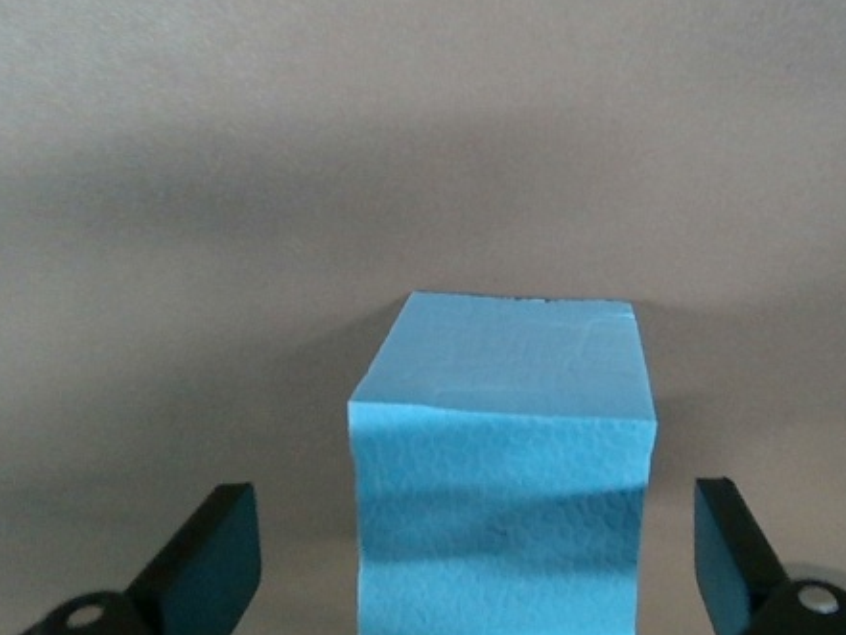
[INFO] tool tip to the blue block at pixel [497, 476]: 2.5 cm
